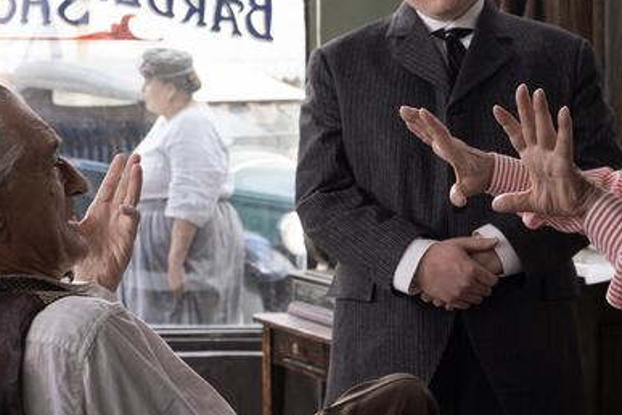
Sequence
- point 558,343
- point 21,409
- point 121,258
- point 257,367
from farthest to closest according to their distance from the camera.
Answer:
point 257,367
point 558,343
point 121,258
point 21,409

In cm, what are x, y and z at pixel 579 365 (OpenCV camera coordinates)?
(52, 31, 301)

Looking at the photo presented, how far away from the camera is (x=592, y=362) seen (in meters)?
3.88

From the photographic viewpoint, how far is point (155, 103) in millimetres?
5569

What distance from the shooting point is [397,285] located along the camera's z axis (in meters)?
2.90

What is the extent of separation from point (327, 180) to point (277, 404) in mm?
1755

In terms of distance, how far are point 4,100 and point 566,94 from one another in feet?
4.47

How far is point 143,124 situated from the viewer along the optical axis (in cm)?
557

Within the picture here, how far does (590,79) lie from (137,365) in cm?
147

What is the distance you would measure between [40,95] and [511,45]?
289 centimetres

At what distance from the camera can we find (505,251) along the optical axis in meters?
2.87

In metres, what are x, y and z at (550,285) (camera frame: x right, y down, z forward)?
(0.45, 0.15, 2.94)

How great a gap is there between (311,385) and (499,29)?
103 inches

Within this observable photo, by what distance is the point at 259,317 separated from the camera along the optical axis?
471 centimetres

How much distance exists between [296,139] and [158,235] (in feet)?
1.99

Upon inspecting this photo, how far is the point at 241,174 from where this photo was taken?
5.59m

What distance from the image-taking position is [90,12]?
5.56 metres

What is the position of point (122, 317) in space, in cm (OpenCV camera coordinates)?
(-23, 13, 189)

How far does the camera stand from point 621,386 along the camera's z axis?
3.93 meters

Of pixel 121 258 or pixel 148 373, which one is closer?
pixel 148 373

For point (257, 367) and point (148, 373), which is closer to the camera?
point (148, 373)

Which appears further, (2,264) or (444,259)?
(444,259)

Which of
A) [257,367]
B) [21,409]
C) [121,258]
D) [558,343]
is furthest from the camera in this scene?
[257,367]
